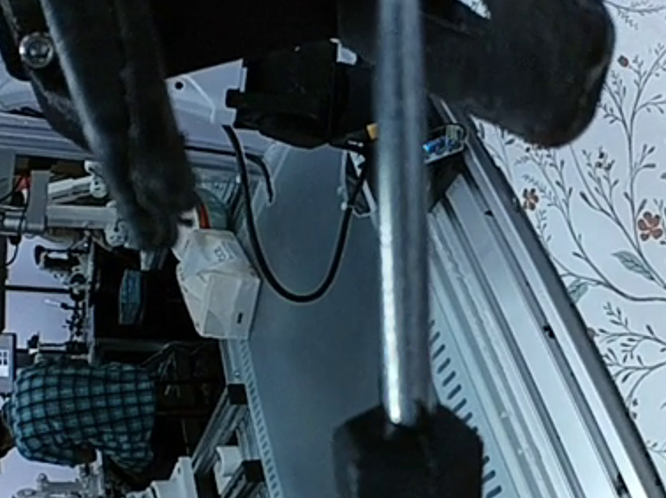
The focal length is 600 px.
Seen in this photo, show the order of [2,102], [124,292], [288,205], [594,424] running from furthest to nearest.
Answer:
[124,292]
[288,205]
[2,102]
[594,424]

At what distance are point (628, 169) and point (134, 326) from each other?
329.3 centimetres

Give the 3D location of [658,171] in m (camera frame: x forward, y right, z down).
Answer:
(0.276, 0.166, -0.042)

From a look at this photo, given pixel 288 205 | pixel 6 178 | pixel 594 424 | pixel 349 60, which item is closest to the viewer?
pixel 594 424

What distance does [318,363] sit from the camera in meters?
0.603

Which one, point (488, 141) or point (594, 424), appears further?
point (488, 141)

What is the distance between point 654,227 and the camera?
27.7 centimetres

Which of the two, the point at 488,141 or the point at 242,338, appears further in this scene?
the point at 242,338

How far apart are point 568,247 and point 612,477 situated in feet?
0.442

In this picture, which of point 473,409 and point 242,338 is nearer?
point 473,409

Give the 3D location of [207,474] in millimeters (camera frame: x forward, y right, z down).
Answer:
(892, -205, 352)

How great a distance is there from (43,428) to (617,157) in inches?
107.17

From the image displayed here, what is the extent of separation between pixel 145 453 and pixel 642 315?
2.776 metres

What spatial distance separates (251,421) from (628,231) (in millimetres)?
607

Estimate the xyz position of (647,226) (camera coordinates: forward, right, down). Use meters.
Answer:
(0.280, 0.161, -0.013)

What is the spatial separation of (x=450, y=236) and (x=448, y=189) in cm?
3.6

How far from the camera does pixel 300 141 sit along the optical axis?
454mm

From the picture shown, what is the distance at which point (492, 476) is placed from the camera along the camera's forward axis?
1.190 ft

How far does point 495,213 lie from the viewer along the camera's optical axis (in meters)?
0.389

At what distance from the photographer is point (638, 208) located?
0.286 metres

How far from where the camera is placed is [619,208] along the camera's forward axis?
0.298 metres

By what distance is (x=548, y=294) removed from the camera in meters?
0.341

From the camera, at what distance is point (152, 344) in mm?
3317
